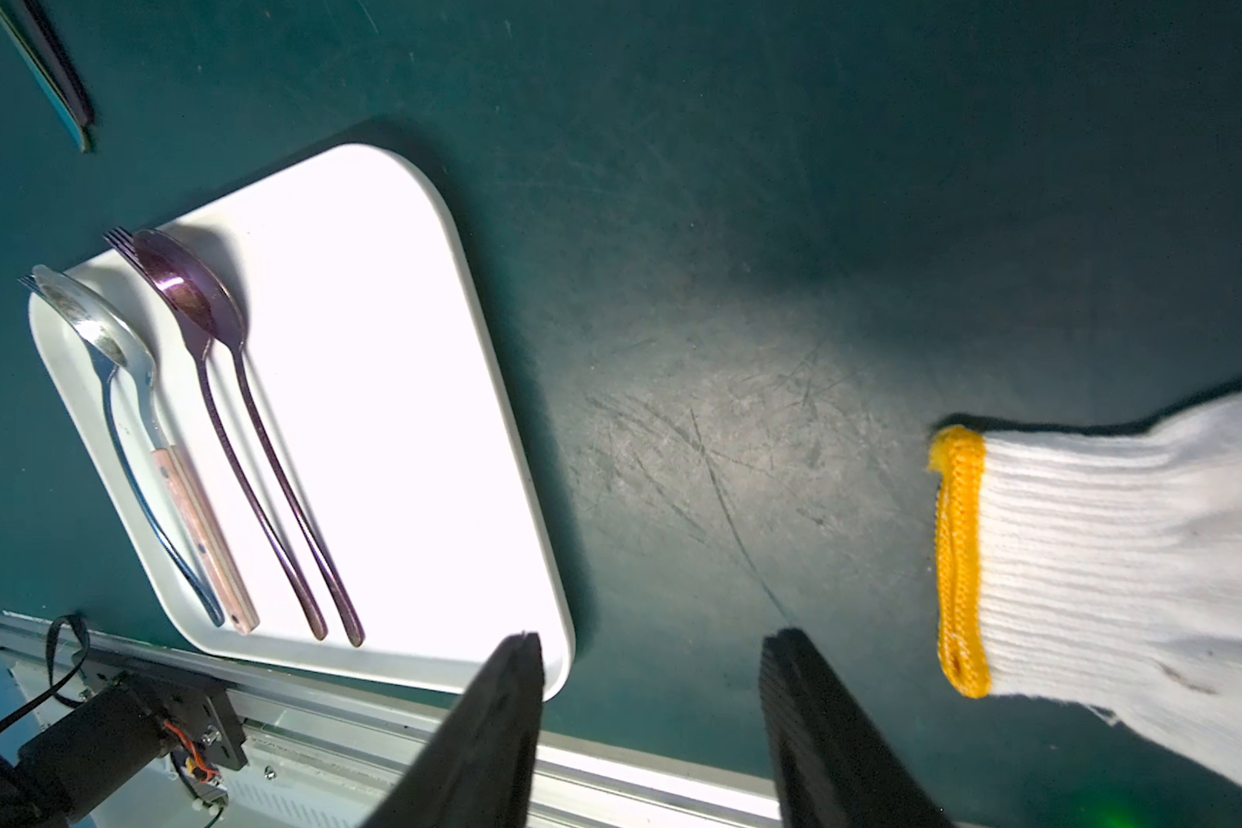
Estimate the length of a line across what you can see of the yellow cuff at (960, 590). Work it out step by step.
Physical size: about 7.8 cm
Opposite edges: (956, 426), (963, 694)
Size in pixels = sqrt((963 - 956)^2 + (694 - 426)^2) = 268 px
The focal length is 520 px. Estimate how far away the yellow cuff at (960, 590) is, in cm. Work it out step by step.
Distance from the camera = focal length * physical size / size in pixels = 520 * 7.8 / 268 = 15.1 cm
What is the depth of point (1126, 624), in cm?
13.9
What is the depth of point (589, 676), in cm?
22.7
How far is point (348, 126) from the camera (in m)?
0.19
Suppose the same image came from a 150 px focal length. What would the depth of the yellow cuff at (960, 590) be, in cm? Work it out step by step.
Distance from the camera = focal length * physical size / size in pixels = 150 * 7.8 / 268 = 4.4 cm
